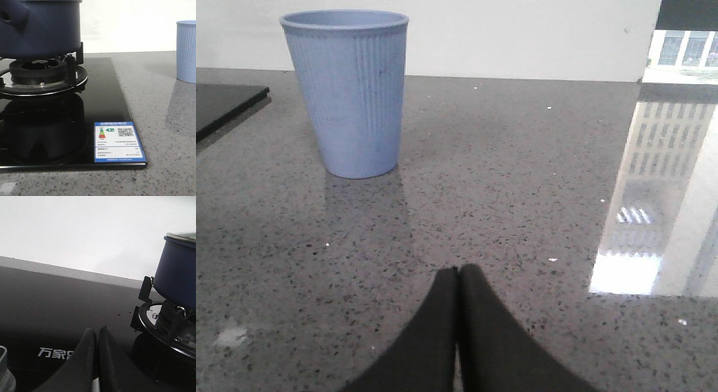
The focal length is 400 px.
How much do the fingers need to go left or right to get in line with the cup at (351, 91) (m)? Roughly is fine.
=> 0.07 m to the left
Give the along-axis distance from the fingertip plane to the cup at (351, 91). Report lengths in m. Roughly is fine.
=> 0.16 m
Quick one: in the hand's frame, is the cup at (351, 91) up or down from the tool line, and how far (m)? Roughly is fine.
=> 0.04 m up
